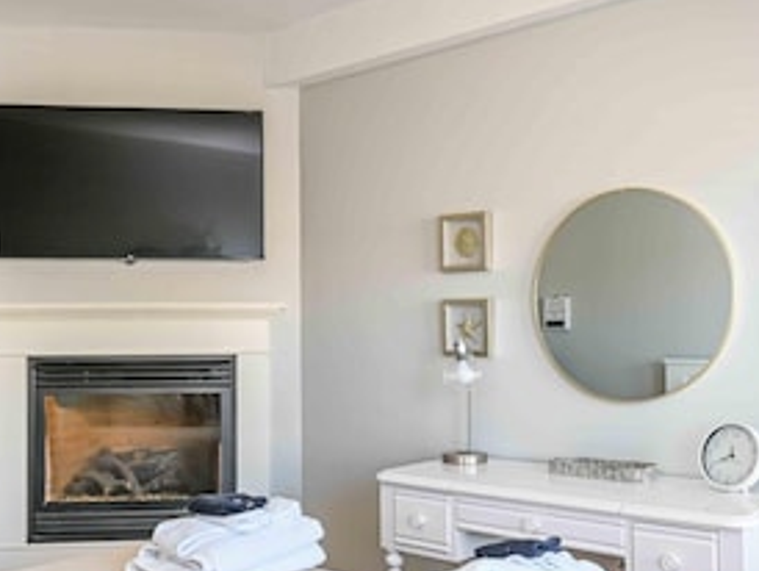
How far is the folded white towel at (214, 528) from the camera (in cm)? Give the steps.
Endpoints: (150, 546), (301, 507)
Physical size ≈ 35.1 cm
Size in the image = √((301 - 150)² + (546 - 507)²) = 156 px
Focal length ≈ 920 px
Distance from the camera = focal length × physical size / size in the image = 920 × 35.1 / 156 = 207.0 cm
